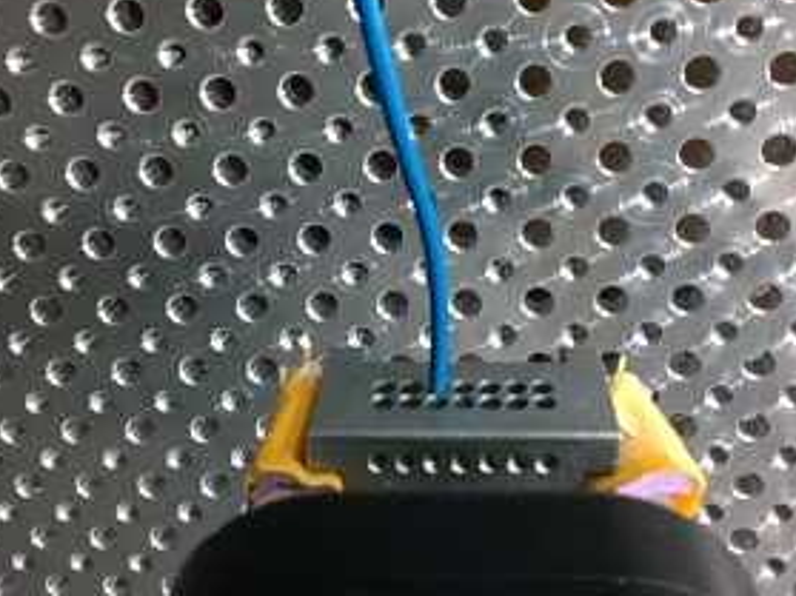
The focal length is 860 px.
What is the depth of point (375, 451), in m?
0.122
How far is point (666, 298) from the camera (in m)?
0.233
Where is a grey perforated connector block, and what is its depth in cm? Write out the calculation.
Position in the image: (517, 432)
Opposite edges: (312, 420), (614, 420)
Size in pixels = 614 - 312 = 302 px
True size: about 4.3 cm
Depth = focal length * true size / size in pixels = 860 * 4.3 / 302 = 12.2 cm
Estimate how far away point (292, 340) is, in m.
0.246
